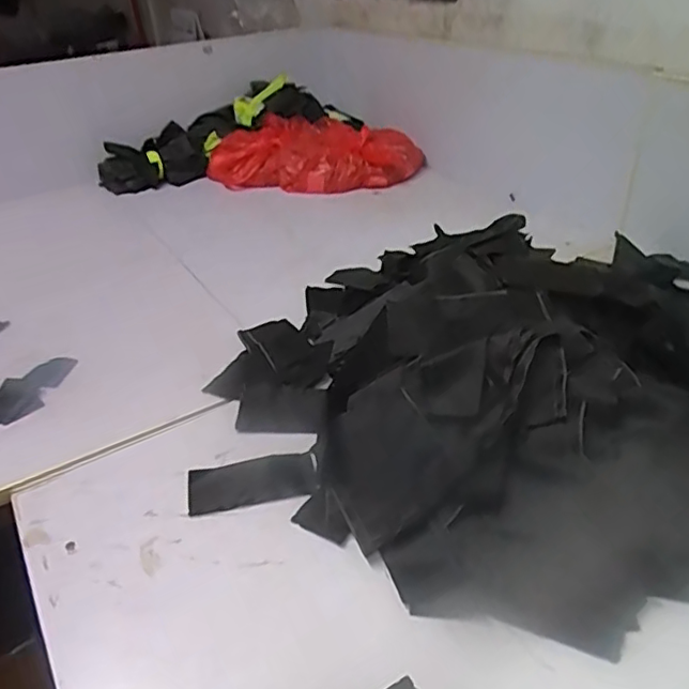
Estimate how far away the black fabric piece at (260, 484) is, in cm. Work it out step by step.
Opposite edges: (188, 495), (317, 471)
Physical span ~ 12.0 cm
Span in the image = sqrt((317 - 188)**2 + (495 - 471)**2) = 131 px
Focal length ~ 620 px
Distance from the camera = focal length * physical span / span in the image = 620 * 12.0 / 131 = 56.8 cm
